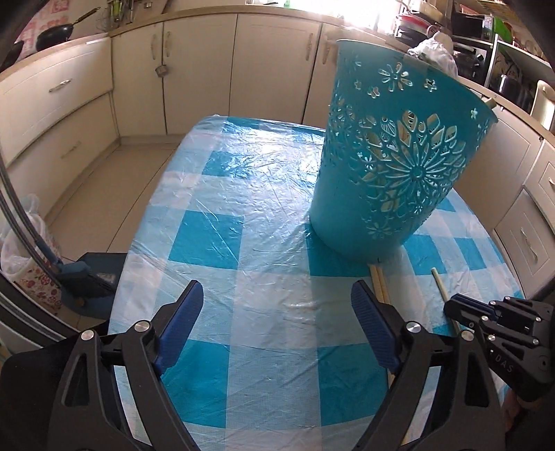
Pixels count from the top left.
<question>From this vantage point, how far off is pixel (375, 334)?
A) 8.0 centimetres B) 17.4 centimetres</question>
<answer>A</answer>
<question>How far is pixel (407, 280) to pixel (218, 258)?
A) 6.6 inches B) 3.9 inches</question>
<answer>A</answer>
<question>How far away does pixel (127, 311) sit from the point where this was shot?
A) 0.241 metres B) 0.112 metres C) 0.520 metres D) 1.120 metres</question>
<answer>B</answer>
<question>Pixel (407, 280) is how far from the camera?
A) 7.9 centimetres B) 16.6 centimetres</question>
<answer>B</answer>
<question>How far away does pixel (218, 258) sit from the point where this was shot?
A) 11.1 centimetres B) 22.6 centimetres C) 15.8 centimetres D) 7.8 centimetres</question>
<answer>C</answer>
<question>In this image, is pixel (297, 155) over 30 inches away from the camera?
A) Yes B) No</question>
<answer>B</answer>
